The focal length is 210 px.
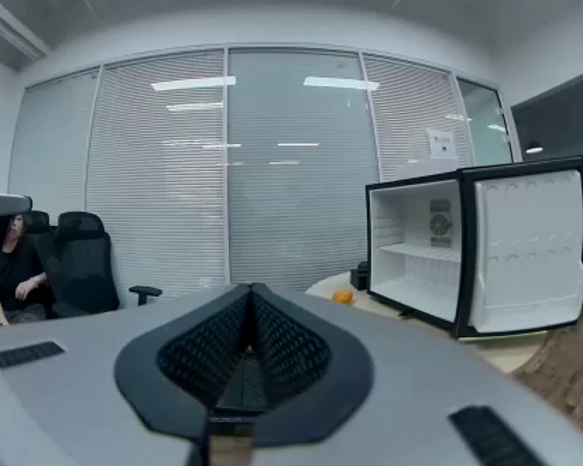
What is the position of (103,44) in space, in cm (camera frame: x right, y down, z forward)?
(-164.9, -160.4, 95.3)

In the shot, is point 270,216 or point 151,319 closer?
point 151,319

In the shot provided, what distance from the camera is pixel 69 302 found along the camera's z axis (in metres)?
0.885

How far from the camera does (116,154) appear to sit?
3.794 feet

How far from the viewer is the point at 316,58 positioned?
132.9cm

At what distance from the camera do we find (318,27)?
1.283 meters

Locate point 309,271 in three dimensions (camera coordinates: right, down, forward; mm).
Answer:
(127, 267, 1509)

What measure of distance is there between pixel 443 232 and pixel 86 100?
98.91 inches

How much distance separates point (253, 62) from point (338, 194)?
117.5 centimetres

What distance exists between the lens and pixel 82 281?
980 millimetres

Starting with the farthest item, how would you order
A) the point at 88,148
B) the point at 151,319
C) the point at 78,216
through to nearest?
the point at 88,148
the point at 78,216
the point at 151,319

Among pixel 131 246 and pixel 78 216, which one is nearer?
pixel 78 216

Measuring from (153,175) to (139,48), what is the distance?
1.159 meters

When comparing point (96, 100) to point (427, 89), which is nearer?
point (96, 100)

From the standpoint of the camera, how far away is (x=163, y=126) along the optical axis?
1.196m

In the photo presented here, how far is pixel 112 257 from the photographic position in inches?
49.39

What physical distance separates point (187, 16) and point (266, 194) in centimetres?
172.0

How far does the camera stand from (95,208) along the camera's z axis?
1.178m

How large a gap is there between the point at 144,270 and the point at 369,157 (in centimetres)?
181.3

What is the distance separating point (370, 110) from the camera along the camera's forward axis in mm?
1448

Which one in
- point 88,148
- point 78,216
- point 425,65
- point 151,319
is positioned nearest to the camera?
point 151,319

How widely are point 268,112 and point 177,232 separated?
1057 millimetres

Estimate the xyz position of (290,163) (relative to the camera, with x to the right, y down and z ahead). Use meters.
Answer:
(-0.002, -0.468, 1.391)
